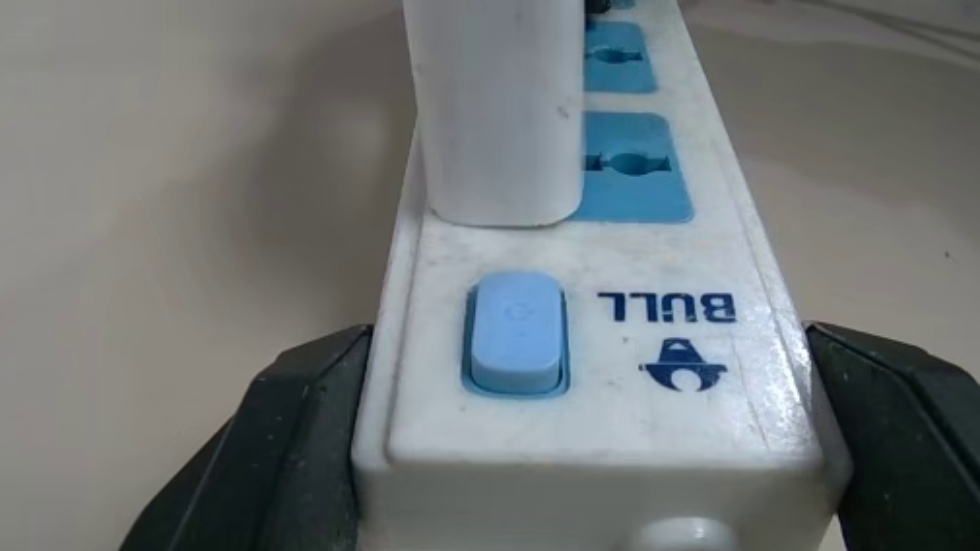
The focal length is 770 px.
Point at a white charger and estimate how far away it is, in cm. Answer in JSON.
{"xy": [491, 22], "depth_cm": 8.8}
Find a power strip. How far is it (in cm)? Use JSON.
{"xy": [670, 361], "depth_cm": 9.6}
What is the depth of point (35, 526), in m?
0.107
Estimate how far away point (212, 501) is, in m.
0.067
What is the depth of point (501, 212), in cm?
11.2
